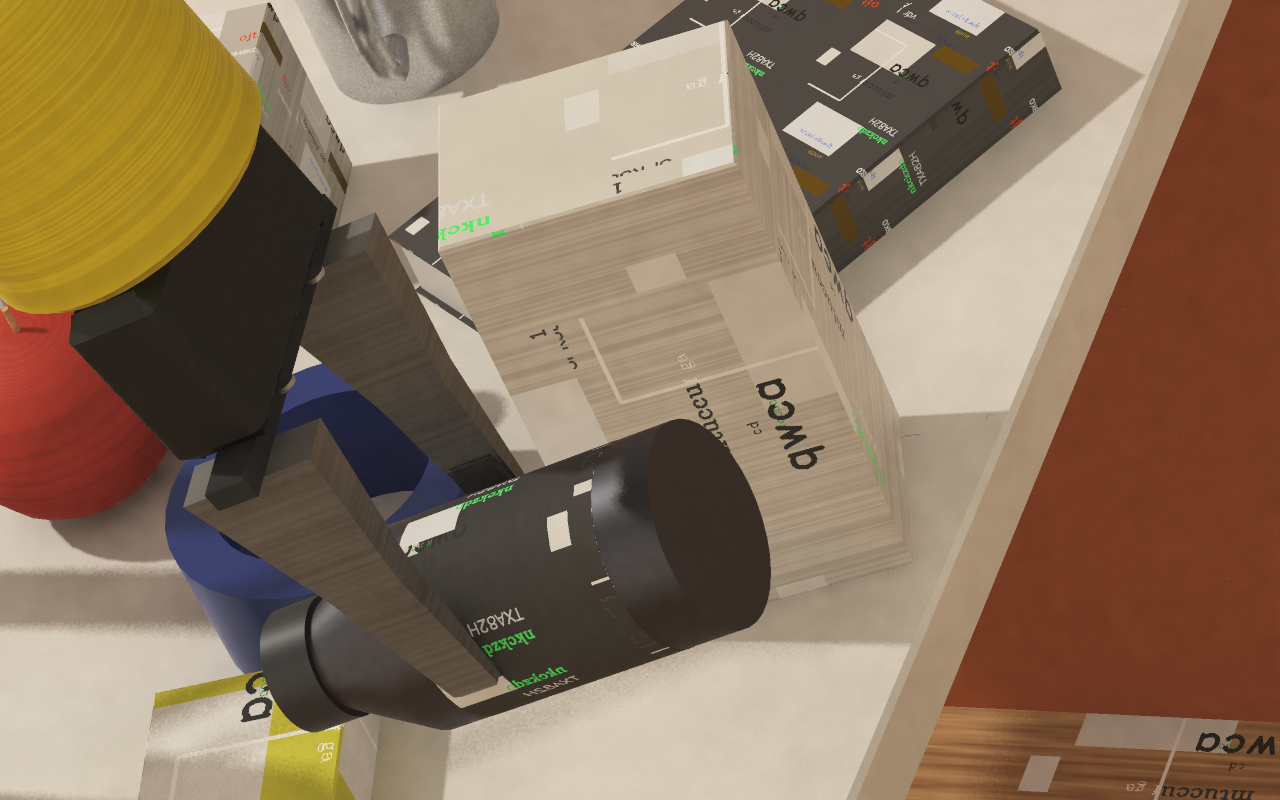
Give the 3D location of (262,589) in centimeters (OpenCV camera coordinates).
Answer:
(-12.0, 6.0, 164.7)

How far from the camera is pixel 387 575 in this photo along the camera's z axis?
1127 millimetres

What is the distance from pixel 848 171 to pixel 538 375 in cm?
20.3

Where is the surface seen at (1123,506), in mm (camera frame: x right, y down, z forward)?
(226, 50, 2430)

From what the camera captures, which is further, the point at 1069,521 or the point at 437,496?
the point at 1069,521

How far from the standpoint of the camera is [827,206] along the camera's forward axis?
5.652ft

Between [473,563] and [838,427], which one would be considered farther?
[838,427]

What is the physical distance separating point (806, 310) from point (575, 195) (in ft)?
0.272

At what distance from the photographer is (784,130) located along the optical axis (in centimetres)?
175.8

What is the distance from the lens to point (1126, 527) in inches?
96.07

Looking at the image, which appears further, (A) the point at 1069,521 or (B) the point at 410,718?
(A) the point at 1069,521

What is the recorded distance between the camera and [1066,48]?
1.781 meters

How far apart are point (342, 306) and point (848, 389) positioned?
458 mm

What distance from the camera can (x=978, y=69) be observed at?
174.6 cm

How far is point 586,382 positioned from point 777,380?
0.190 feet

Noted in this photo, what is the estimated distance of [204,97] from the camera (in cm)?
107.5

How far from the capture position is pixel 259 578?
1.651 meters

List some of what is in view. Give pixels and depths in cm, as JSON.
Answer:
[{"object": "bottle", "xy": [548, 583], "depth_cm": 114.4}]
